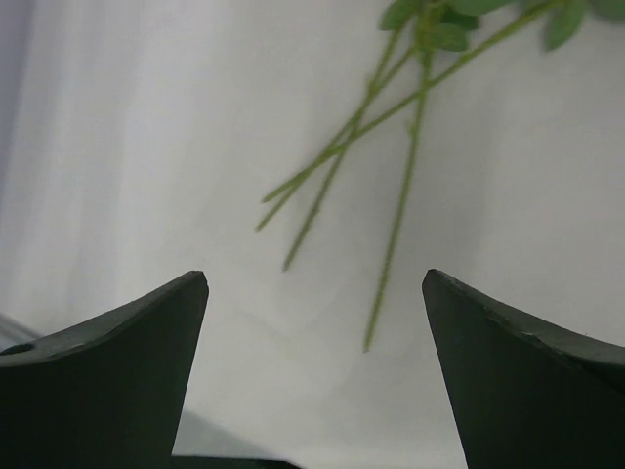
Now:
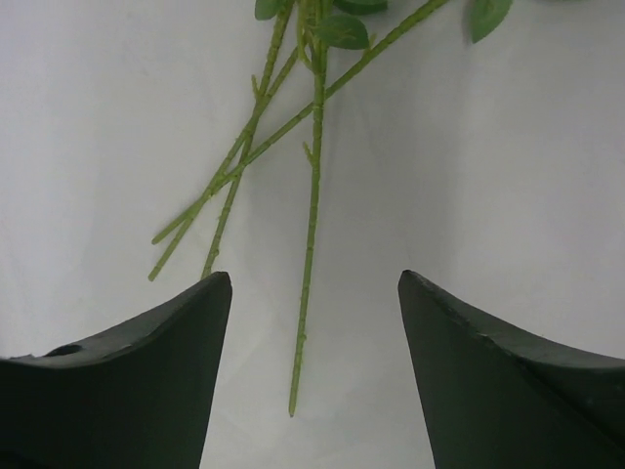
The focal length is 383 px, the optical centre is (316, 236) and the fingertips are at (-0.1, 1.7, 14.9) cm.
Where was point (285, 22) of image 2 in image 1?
[397, 35]
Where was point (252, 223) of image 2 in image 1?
[350, 190]
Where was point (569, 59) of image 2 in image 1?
out of view
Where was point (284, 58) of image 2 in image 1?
[395, 60]
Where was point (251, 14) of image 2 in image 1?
[372, 25]
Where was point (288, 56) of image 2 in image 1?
[398, 58]
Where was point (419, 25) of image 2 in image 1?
[506, 39]
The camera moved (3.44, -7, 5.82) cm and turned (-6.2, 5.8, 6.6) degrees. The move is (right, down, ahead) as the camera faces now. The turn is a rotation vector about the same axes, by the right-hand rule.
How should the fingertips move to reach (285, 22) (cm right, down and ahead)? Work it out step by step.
Match in image 1: (397, 35)
Lens distortion: small
Without the rotation = (397, 35) rotated by (6.2, -5.8, -6.6) degrees = (334, -24)
Parallax in x = 334 - 285 = 49 px
Pixels from centre = 334 - 316 = 18 px
Depth = (focal length × move right - pixels from centre × move ahead) / parallax = (383 × 3.44 - 18 × 5.82) / 49 = (1317.52 - 104.76) / 49 = 1212.76 / 49 = 24.8 cm
Right of the camera = (x - centre x) × depth / focal length = (285 - 316) × 24.8 / 383 = -2.0 cm
Down from the camera = (y - centre y) × depth / focal length = (22 - 236) × 24.8 / 383 = -13.9 cm
Offset = (right, down, depth) - fingertips = (-2.0, -13.9, 24.8) - (-0.1, 1.7, 14.9) = (-1.9, -15.6, 9.9) cm
If I closed now, would that point be between the fingertips? no
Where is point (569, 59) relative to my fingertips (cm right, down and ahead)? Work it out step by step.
Match in image 1: out of view, so can't triangulate
Depth by eye ≈ 19.6 cm
Right of the camera ≈ 13.1 cm
Down from the camera ≈ -9.2 cm
Offset = (right, down, depth) - fingertips = (13.1, -9.2, 19.6) - (-0.1, 1.7, 14.9) = (13.2, -10.9, 4.7) cm
If I closed now, would that point be between the fingertips? no
